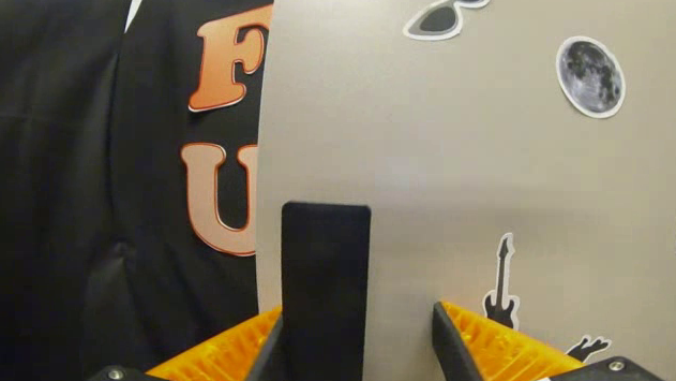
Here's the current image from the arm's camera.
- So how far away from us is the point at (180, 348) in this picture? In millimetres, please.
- 809 millimetres
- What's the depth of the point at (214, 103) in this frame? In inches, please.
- 31 inches
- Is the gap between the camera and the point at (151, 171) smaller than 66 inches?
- yes
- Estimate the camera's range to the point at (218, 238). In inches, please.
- 30 inches
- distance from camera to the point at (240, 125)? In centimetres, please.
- 75 centimetres
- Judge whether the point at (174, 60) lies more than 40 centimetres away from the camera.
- yes
